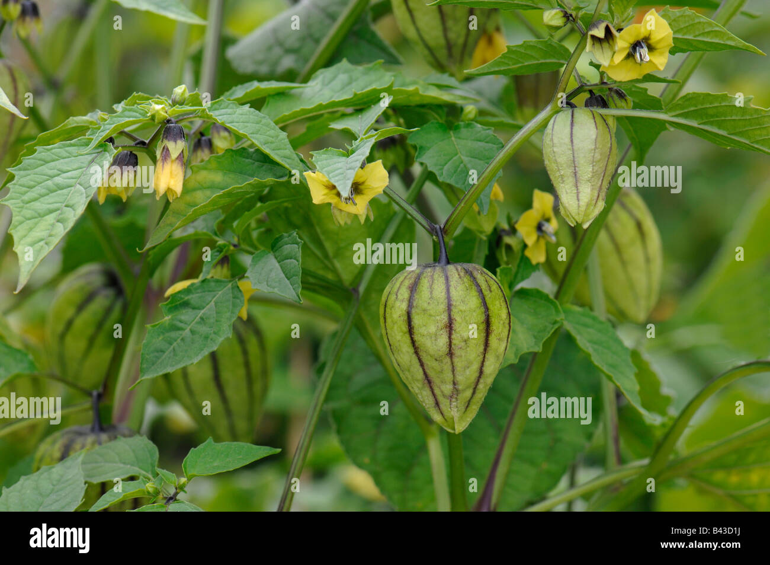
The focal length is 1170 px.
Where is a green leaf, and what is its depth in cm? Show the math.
Position in the image: (218, 187)
Edge pixels: (146, 247), (269, 158)
Size in the image = sqrt((269 - 146)^2 + (247 - 158)^2) = 152 px
Actual size ≈ 4.0 cm
Depth = focal length * actual size / size in the image = 1170 * 4.0 / 152 = 30.8 cm
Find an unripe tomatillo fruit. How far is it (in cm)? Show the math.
Position in the image: (446, 335)
Edge pixels: (439, 241), (458, 433)
Size in the image = sqrt((458 - 439)^2 + (433 - 241)^2) = 193 px
Actual size ≈ 4.8 cm
Depth = focal length * actual size / size in the image = 1170 * 4.8 / 193 = 29.1 cm
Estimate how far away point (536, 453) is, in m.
0.408
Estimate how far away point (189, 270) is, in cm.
42.2
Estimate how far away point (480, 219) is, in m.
0.327
